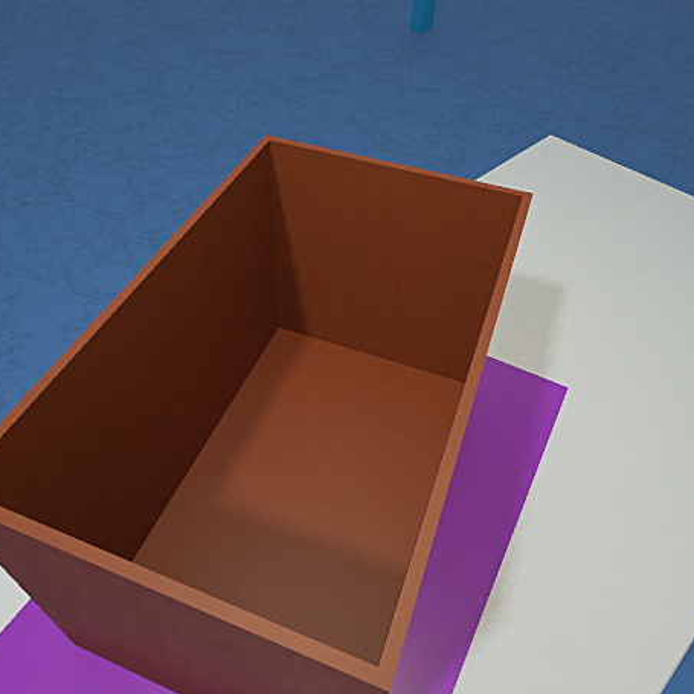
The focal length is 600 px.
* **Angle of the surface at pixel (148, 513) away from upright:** 0°
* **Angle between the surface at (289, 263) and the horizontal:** 90°
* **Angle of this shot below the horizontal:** 47°
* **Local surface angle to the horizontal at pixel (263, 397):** 0°
